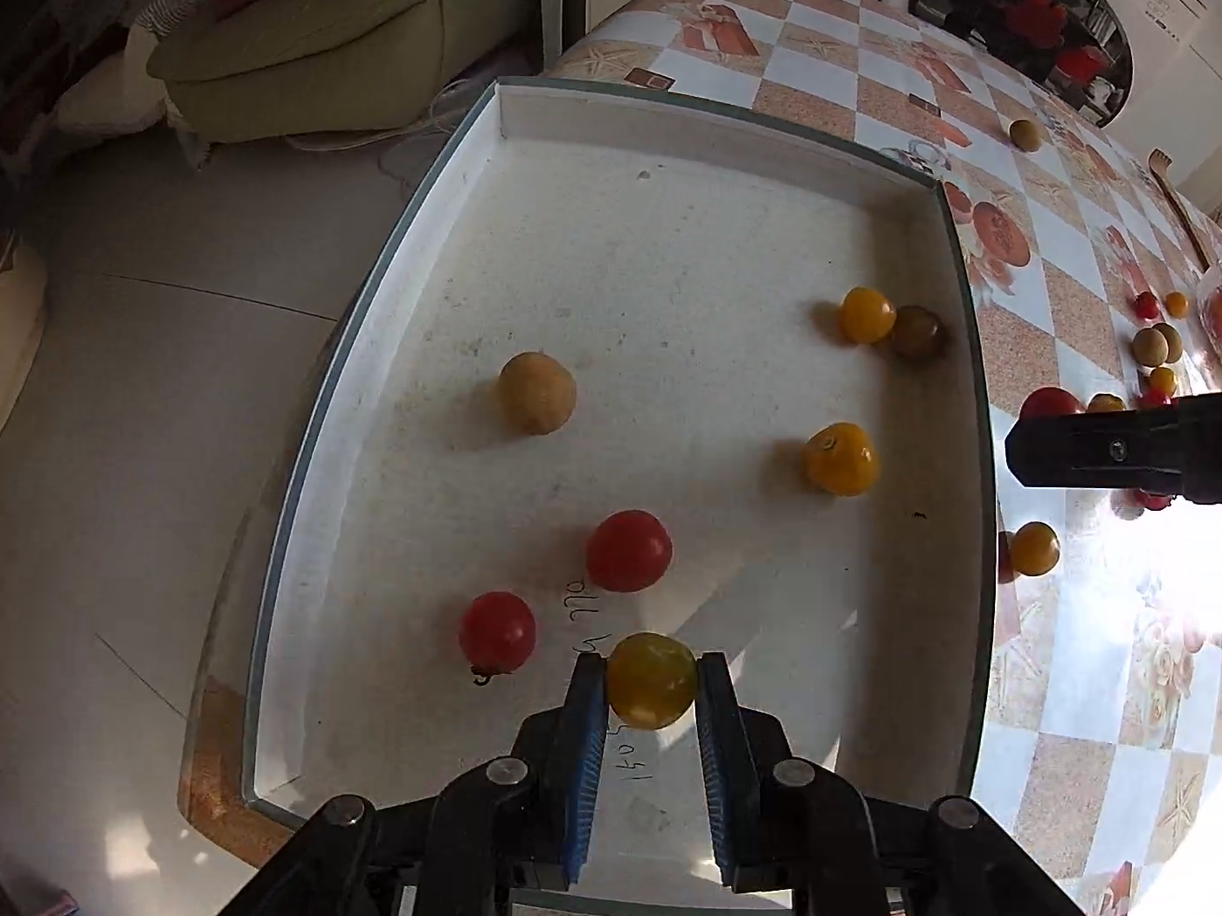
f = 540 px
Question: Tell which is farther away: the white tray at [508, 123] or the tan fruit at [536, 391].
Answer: white tray

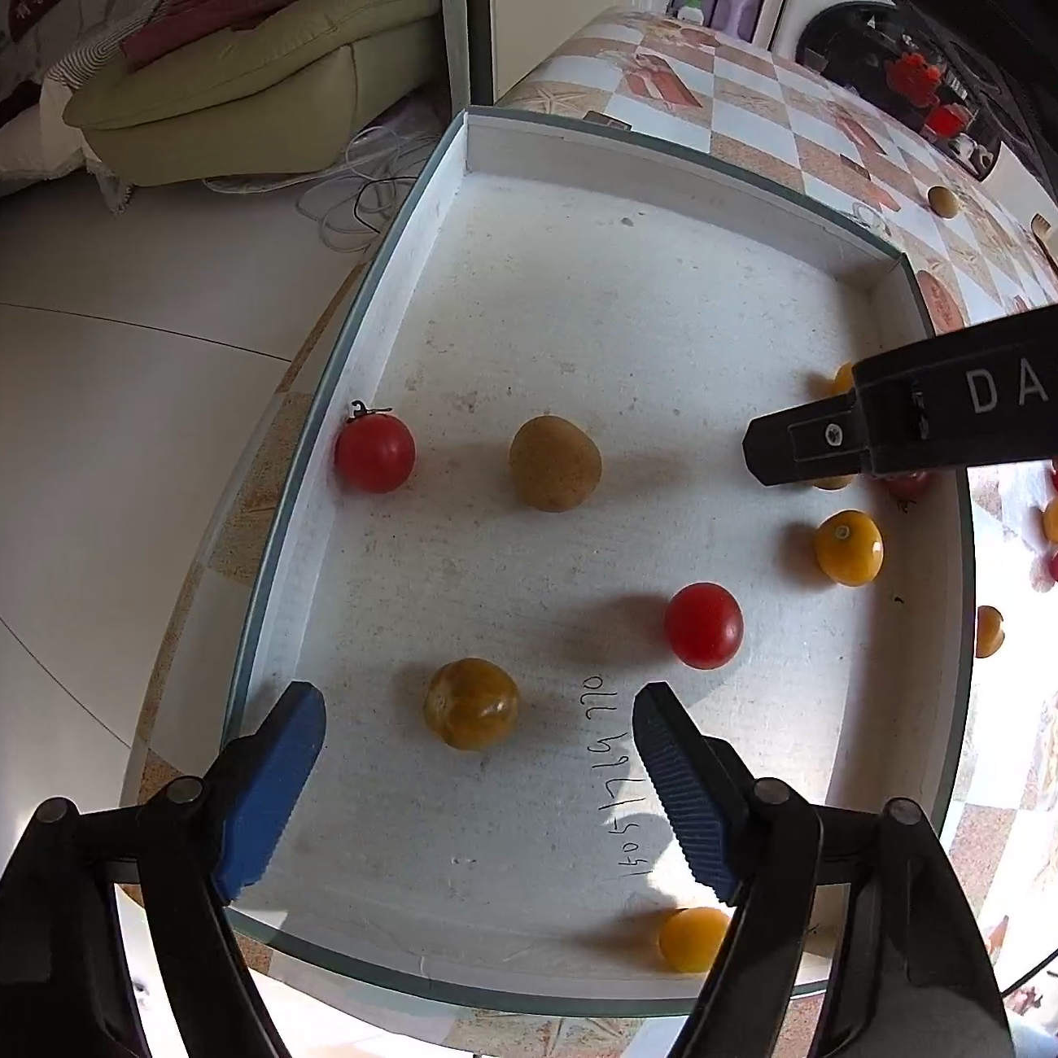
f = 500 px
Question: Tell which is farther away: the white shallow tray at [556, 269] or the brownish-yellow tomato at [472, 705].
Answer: white shallow tray

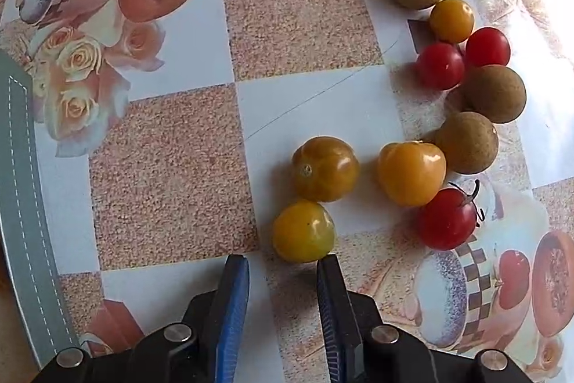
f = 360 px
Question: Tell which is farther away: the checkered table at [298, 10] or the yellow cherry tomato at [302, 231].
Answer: checkered table

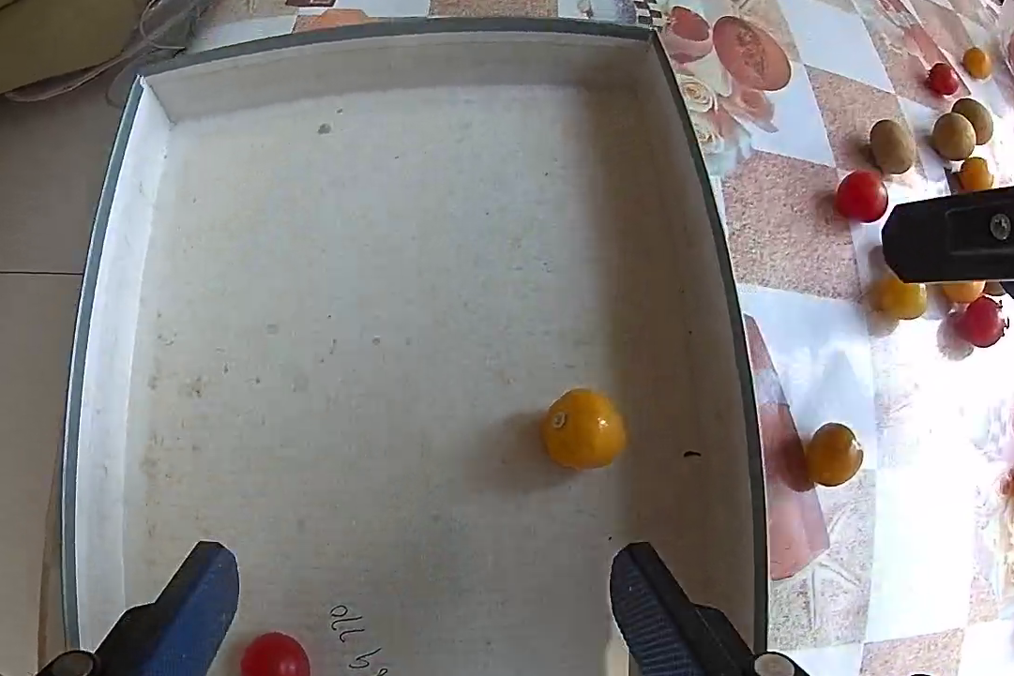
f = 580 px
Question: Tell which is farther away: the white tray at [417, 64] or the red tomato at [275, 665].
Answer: white tray

